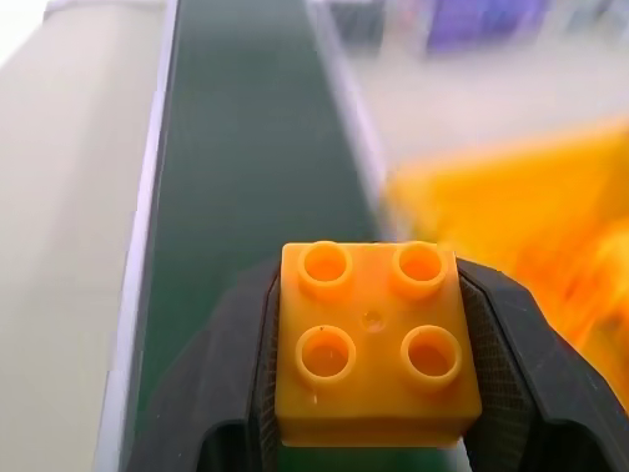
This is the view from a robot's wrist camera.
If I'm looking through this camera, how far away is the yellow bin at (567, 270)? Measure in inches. It's roughly 8.1 inches from the lens.
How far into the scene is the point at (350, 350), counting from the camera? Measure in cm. Looks like 7.4 centimetres.
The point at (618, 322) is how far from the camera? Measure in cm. 20.7 centimetres.
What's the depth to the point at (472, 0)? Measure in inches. I'd say 16.2 inches.
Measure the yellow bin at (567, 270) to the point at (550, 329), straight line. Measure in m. My estimate is 0.156 metres.
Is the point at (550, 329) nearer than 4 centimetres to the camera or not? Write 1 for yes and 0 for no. 0
